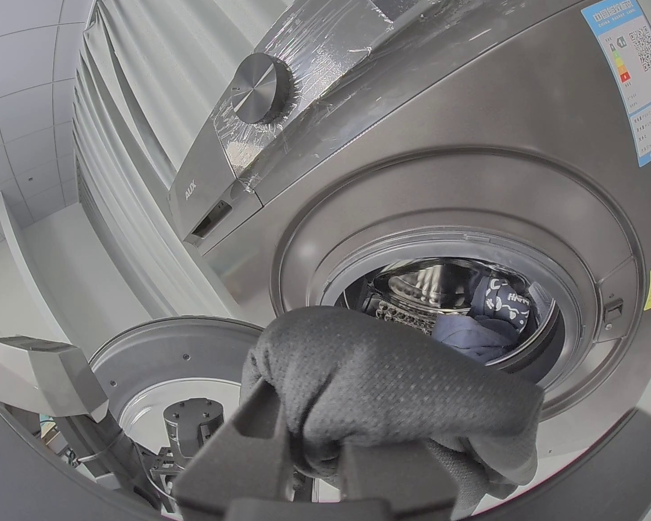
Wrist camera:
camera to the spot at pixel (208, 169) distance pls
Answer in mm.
Around 239 mm

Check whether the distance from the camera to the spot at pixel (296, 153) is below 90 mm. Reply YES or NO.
NO

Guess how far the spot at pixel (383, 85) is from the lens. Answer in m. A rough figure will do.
Around 0.13 m

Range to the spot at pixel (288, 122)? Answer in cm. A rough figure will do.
Around 16 cm

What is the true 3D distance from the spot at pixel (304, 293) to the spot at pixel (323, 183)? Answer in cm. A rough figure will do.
Around 16 cm

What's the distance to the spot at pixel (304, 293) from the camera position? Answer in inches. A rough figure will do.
Around 12 in

